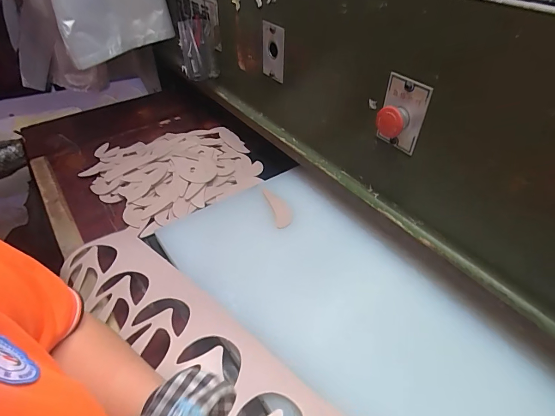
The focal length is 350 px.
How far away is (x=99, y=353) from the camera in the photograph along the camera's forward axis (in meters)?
0.323

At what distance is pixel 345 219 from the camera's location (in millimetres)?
566

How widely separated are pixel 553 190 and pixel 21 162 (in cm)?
103.6

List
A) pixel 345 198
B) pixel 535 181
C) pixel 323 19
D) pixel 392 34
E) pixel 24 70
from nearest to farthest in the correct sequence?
pixel 535 181, pixel 392 34, pixel 323 19, pixel 345 198, pixel 24 70

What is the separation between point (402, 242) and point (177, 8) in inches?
28.70

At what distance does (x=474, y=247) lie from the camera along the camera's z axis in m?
0.422

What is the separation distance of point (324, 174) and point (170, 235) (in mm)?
284

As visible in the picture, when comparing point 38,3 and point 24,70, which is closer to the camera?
point 38,3

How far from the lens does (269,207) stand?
0.611 meters

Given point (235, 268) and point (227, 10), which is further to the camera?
point (227, 10)

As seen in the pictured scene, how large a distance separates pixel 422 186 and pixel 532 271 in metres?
0.155

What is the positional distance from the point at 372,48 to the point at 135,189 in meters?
0.476

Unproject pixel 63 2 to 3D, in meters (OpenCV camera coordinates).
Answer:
(-0.404, -0.388, 0.653)

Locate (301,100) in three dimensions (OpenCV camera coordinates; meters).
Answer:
(0.043, -0.192, 0.620)

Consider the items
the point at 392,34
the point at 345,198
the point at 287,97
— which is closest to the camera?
the point at 392,34

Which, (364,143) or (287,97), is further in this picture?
(287,97)

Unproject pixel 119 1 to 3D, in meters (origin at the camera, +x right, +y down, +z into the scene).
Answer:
(-0.333, -0.437, 0.731)

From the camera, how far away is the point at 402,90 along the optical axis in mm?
418

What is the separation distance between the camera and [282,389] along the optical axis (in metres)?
0.376

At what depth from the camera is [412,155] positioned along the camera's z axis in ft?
1.488

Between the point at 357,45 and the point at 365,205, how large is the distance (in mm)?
226

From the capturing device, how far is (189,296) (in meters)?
0.461

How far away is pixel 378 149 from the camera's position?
1.629 ft
